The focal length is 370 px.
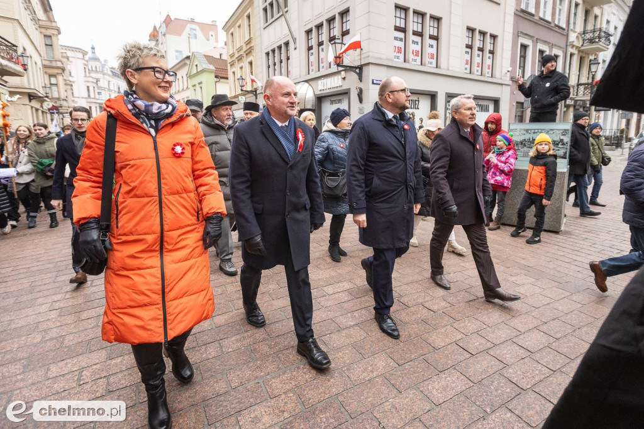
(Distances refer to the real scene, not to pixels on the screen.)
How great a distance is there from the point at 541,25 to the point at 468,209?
79.7ft

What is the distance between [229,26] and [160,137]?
3308 centimetres

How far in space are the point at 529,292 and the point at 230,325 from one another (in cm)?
325

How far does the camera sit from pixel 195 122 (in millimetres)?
2393

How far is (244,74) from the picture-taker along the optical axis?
28.5 meters

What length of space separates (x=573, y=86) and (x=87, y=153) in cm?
3302

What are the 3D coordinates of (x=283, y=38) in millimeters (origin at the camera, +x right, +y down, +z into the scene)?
(-2201, -10204, 21312)

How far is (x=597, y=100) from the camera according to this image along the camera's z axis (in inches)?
35.1

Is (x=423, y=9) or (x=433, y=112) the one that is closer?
(x=433, y=112)

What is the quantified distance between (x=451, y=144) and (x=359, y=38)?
37.5 feet

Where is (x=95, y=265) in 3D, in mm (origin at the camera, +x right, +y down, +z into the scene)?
(-1281, 286, 2082)

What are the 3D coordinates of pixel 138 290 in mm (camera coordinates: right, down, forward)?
(-1041, 429, 2086)

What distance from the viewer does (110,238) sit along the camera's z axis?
2125 millimetres

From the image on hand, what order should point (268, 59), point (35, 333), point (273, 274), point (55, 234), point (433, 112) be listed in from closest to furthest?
1. point (35, 333)
2. point (273, 274)
3. point (433, 112)
4. point (55, 234)
5. point (268, 59)

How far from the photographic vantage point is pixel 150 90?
2.22 meters

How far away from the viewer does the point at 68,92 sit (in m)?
68.2

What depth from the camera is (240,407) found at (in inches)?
94.2

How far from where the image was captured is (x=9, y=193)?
792 cm

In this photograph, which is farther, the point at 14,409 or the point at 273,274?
the point at 273,274

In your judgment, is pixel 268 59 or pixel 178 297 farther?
pixel 268 59

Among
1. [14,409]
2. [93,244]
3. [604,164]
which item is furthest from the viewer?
[604,164]

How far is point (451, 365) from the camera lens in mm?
2809

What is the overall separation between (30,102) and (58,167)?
2843 centimetres
